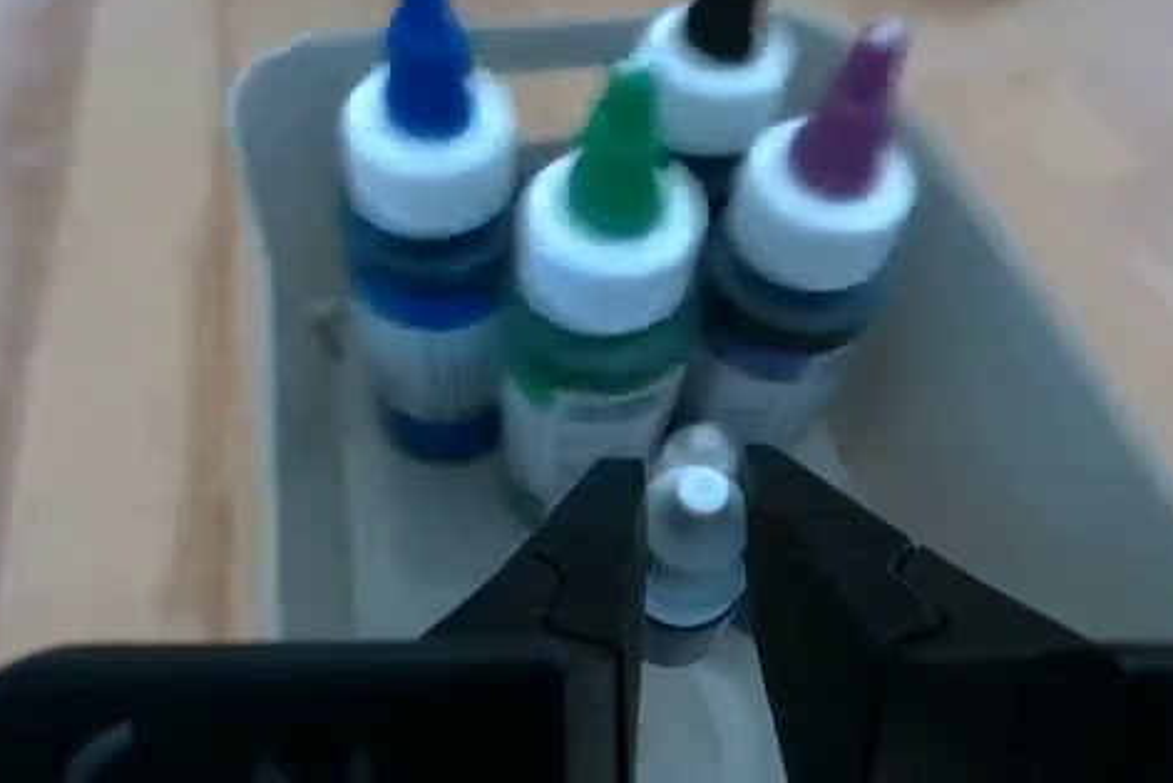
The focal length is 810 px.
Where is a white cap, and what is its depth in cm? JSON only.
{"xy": [816, 239], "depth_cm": 12.3}
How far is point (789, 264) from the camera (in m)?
0.127
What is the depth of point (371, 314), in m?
0.148
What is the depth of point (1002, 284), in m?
0.150
